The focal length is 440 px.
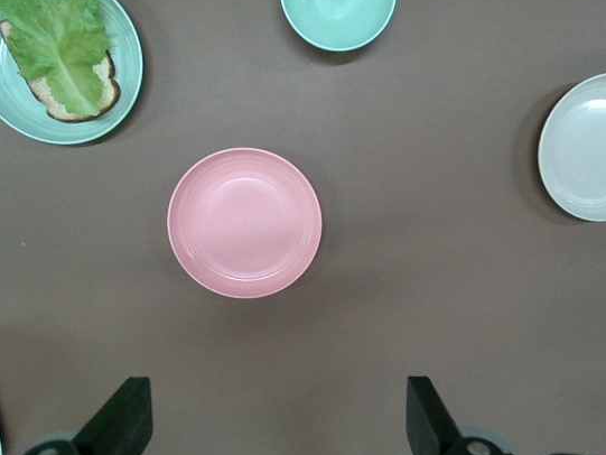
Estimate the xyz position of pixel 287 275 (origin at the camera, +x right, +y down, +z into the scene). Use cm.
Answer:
(-2.1, 6.4, 58.4)

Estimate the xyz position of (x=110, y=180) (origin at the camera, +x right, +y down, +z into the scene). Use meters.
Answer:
(-0.251, -0.061, 0.565)

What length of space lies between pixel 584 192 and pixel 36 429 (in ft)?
2.766

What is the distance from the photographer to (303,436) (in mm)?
647

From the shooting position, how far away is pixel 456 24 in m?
0.551

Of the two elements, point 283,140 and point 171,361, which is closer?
point 283,140

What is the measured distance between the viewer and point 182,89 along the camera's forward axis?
1.799ft

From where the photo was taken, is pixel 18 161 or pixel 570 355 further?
pixel 570 355

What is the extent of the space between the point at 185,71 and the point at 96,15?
11.6 centimetres

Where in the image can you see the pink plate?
[243,222]

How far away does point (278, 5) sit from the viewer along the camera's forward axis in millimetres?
536

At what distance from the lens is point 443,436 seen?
4.50 inches

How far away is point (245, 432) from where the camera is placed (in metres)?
0.641

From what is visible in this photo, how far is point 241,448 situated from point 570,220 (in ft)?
1.908

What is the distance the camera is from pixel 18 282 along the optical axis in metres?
0.582

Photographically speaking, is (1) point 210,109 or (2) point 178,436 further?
(2) point 178,436

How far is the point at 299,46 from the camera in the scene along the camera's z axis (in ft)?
1.792

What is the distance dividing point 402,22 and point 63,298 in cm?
57.8

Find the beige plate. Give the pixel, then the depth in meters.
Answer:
(603,146), 0.584 meters
